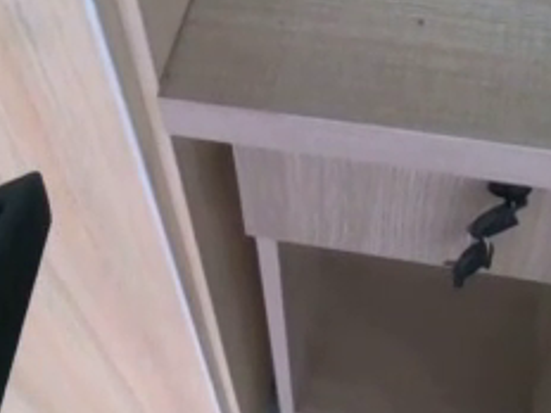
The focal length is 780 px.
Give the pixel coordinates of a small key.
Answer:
(485, 233)

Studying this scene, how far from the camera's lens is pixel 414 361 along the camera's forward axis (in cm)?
85.1

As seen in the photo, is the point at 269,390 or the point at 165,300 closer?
the point at 165,300

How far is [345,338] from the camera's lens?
34.10 inches

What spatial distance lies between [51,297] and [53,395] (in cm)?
23.2

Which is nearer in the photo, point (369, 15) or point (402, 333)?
point (369, 15)

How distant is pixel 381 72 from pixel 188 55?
88 mm

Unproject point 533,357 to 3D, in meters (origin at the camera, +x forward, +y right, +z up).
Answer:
(0.846, 0.279, -0.165)

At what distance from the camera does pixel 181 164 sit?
15.66 inches

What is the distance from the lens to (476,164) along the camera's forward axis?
13.65 inches

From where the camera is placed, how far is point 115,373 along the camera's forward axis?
0.642 meters

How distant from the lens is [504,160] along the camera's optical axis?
1.113ft

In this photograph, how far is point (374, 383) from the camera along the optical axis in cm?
84.0

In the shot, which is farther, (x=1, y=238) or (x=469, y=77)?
(x=469, y=77)

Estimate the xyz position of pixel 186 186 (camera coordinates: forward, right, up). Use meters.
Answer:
(0.413, -0.047, 0.010)

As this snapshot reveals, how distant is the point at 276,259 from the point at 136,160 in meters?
0.166

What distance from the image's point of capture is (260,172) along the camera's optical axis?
0.408m

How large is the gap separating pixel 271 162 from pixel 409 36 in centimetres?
9.1
